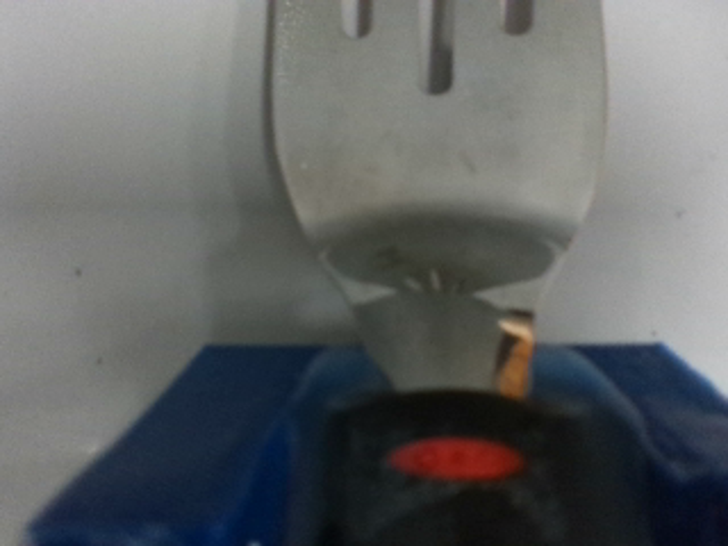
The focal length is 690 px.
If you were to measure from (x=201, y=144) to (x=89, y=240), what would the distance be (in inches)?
1.51

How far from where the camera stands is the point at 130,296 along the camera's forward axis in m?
0.182

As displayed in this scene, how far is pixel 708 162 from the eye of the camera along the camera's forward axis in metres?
0.186

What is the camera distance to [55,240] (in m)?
0.182

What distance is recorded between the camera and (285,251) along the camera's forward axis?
0.181 metres

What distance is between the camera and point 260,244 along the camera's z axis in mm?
182

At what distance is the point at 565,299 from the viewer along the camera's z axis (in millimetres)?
182

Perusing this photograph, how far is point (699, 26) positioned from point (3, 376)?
0.205 m

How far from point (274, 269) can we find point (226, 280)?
13 millimetres

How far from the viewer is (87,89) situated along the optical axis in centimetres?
18.2

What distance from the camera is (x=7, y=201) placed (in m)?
0.182

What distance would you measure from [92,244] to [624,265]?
139mm

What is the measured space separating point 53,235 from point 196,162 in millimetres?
42

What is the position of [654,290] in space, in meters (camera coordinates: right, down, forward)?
(0.073, 0.005, 0.182)

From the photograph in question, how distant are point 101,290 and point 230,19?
3.06 inches

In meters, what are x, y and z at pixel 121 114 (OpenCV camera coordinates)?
(-0.066, -0.041, 0.182)

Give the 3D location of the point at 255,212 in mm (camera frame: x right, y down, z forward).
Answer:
(-31, -15, 181)

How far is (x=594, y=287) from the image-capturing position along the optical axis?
0.182m
